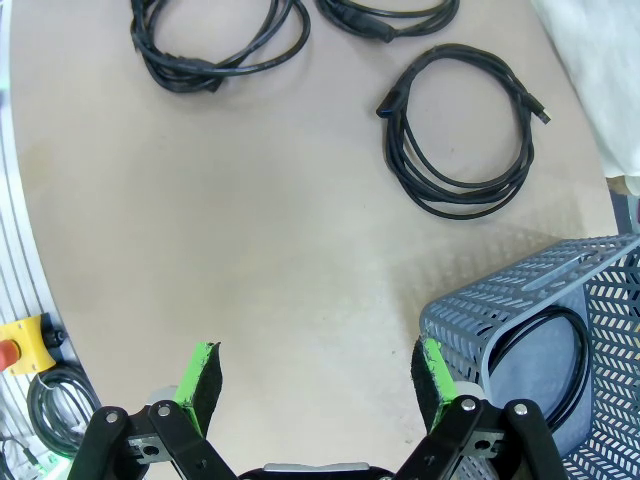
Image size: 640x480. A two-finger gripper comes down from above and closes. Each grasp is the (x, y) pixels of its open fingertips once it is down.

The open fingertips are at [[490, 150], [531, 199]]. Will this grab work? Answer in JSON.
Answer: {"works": true}

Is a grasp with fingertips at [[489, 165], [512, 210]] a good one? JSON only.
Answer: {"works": true}

